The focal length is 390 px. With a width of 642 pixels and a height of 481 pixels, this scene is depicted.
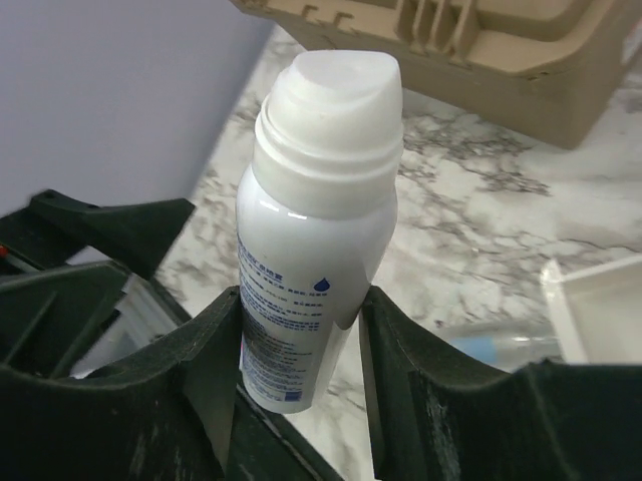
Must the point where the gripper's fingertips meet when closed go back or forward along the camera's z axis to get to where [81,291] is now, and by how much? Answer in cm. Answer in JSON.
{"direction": "forward", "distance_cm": 4.1}

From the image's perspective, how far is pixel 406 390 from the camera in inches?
2.81

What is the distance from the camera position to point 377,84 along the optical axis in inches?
3.13

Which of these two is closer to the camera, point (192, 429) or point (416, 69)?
point (192, 429)

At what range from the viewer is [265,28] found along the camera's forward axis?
2.485 feet

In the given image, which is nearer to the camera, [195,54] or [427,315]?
[427,315]

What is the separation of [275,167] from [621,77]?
414mm

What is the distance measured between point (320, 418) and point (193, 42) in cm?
63.6

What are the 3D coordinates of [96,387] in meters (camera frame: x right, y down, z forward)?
(-0.032, 0.020, 0.055)

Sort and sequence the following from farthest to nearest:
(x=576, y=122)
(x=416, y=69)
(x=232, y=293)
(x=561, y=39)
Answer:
(x=416, y=69), (x=576, y=122), (x=561, y=39), (x=232, y=293)

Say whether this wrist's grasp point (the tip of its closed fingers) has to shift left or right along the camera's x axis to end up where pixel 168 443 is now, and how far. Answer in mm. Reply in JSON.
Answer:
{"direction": "left", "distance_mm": 22}

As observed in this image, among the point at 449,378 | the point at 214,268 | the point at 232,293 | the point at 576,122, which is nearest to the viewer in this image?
the point at 449,378

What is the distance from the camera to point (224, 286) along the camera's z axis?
2.080 feet

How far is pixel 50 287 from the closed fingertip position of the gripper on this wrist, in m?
0.13

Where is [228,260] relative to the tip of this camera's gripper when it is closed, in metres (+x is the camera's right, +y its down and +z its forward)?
(-0.151, 0.008, 0.493)

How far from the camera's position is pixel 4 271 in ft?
0.82

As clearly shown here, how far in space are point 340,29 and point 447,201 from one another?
0.705 feet

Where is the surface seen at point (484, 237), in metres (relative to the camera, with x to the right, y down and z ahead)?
(0.169, -0.006, 0.415)

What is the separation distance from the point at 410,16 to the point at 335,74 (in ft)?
0.81

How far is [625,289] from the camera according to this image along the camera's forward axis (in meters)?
0.34

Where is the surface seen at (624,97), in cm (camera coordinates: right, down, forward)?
(28.5, -13.9, 36.9)

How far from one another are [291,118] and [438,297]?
0.38 metres

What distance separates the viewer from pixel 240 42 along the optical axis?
2.406 ft

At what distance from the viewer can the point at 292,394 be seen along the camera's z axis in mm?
156

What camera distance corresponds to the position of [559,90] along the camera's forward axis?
0.907 feet

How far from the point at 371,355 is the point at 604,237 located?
33.6 centimetres

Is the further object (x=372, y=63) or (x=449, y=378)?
(x=372, y=63)
